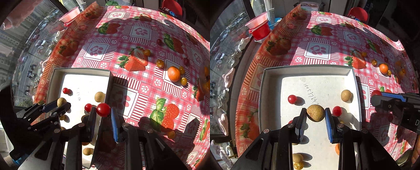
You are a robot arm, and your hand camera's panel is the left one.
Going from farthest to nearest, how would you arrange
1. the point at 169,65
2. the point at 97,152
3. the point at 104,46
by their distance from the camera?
the point at 104,46, the point at 97,152, the point at 169,65

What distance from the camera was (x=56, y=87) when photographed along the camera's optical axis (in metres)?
0.268

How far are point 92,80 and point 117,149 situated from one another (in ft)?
0.690

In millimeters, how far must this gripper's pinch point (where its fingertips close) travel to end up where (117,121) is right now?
50

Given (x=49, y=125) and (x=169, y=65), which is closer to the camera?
(x=49, y=125)

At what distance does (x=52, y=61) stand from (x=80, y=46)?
4.98 inches

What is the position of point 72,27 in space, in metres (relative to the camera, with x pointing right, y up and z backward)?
(-0.137, 0.275, -0.264)

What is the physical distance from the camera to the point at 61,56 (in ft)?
0.909

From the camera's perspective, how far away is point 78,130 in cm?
6.7

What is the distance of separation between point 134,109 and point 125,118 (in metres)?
0.032

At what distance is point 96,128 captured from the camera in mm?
198

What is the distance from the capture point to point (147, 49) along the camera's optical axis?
7.52 inches

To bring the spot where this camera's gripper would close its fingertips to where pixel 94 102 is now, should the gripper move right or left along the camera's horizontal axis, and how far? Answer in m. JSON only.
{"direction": "left", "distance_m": 0.023}

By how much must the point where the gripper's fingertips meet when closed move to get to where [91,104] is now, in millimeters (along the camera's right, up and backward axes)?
(-31, -5, -84)

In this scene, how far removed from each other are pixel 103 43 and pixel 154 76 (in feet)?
0.631

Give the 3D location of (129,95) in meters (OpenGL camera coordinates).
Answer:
(0.066, -0.015, -0.190)

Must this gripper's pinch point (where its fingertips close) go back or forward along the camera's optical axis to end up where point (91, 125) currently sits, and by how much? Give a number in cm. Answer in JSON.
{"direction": "back", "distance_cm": 5.1}

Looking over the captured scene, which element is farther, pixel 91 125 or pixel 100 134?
pixel 100 134

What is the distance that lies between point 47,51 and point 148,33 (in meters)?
1.261

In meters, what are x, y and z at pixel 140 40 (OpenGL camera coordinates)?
(0.117, 0.153, -0.201)

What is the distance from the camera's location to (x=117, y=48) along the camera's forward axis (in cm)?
22.4

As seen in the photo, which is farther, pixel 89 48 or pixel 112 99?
pixel 89 48

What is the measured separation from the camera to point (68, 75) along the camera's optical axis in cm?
25.7

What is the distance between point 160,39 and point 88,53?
25.9 centimetres

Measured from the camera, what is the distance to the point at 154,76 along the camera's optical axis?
6.93 inches

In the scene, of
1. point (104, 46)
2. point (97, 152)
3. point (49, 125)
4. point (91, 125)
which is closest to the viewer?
point (91, 125)

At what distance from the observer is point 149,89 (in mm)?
176
